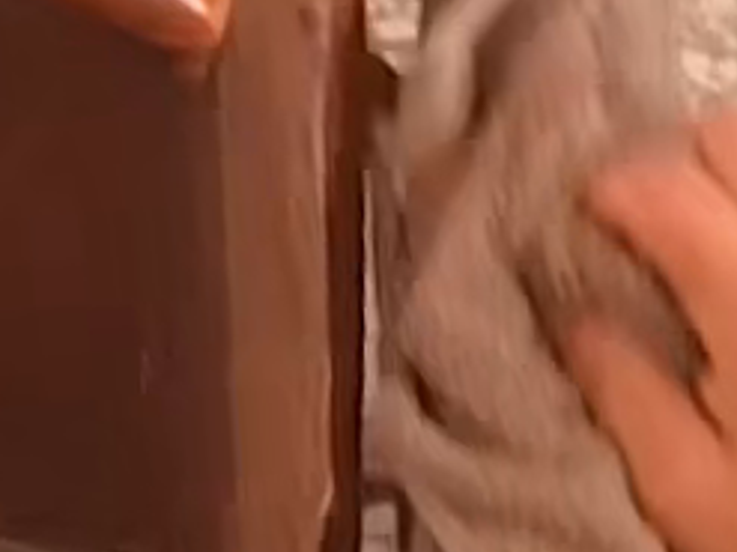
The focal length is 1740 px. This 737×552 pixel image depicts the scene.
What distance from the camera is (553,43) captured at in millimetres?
387

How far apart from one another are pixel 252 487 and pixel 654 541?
0.286ft

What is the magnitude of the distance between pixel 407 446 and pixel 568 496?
38 mm

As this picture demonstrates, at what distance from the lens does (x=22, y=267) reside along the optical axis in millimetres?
607

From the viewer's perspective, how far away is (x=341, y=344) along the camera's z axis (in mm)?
386

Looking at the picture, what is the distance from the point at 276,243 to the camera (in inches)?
14.93

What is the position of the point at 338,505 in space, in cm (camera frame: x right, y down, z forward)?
(-0.6, 5.0, 38.2)

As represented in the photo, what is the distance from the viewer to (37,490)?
0.59 m

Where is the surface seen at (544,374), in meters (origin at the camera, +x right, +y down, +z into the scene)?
(0.038, 0.021, 0.373)

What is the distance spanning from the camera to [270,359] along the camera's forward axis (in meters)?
0.38

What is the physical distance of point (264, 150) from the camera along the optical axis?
0.38 metres

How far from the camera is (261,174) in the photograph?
0.38 meters

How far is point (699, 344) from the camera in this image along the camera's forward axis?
368 mm

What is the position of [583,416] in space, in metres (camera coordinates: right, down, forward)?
(0.047, 0.031, 0.381)
